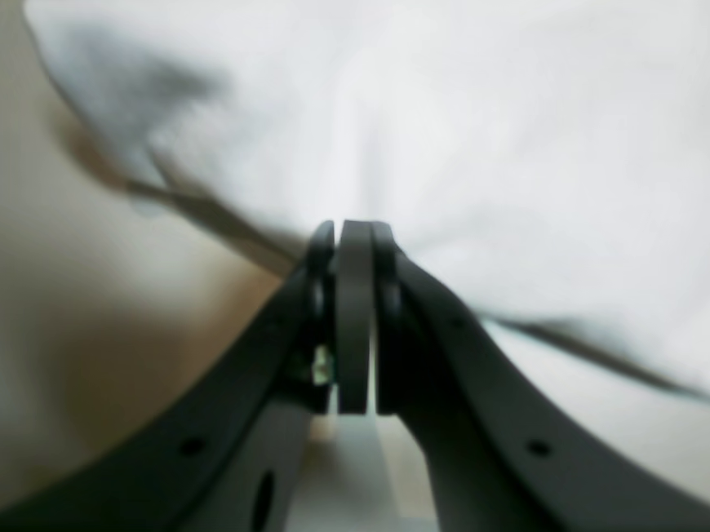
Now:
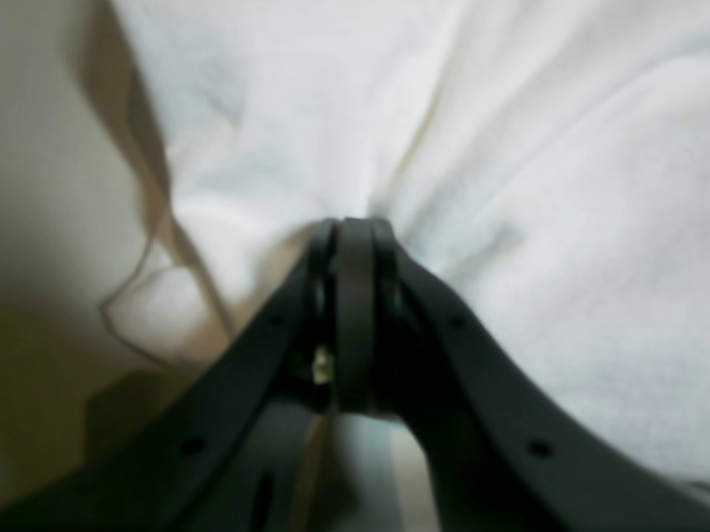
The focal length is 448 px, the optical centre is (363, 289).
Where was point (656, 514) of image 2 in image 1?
on the gripper
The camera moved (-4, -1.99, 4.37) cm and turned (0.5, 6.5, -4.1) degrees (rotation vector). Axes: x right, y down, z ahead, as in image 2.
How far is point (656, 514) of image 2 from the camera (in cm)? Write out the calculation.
Match in image 1: it moves with the camera, so can't triangulate
Depth ≈ 4.9 cm
